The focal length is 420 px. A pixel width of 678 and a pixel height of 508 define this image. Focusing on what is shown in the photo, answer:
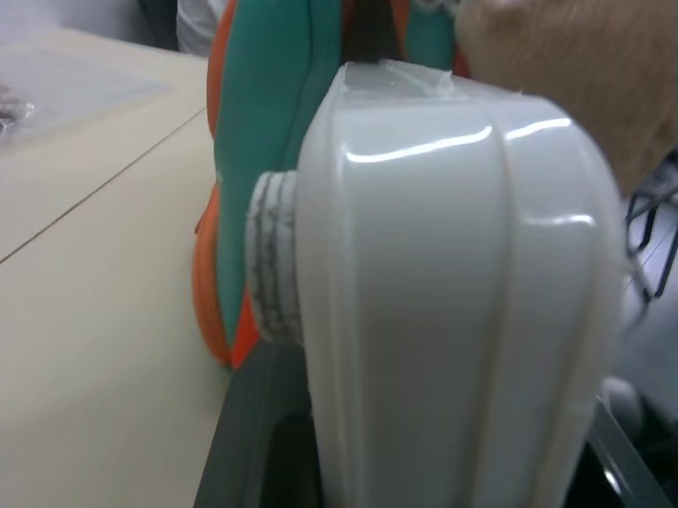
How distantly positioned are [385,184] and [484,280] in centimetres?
1.6

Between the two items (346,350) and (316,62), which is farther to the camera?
(316,62)

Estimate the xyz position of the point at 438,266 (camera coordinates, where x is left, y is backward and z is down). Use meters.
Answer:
(-0.012, -0.049, 0.001)

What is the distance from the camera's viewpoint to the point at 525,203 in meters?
0.049

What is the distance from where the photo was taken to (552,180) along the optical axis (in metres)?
0.050

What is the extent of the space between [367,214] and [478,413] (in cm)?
3.1

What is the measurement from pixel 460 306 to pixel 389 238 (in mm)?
12

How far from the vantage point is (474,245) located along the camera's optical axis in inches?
1.93

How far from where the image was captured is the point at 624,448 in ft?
0.206

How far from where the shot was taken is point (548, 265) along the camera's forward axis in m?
0.049

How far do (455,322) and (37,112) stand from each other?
587 mm

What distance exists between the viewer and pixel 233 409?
0.063 metres

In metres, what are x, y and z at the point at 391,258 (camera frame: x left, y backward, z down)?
(-0.006, -0.049, 0.000)

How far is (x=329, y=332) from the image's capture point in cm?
5.2

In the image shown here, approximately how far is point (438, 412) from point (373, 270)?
0.022 meters

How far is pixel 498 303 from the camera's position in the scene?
5.0 centimetres

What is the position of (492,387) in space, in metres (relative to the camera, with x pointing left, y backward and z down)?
(-0.020, -0.054, 0.017)

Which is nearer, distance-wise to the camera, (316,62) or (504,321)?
(504,321)

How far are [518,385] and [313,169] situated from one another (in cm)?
3.9

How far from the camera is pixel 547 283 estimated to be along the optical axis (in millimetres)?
49
